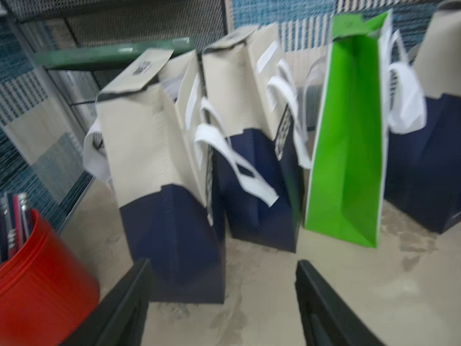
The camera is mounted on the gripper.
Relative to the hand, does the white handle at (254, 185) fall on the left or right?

right

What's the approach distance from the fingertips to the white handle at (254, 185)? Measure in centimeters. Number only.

13.4

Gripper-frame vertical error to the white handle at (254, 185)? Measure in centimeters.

down 5.6

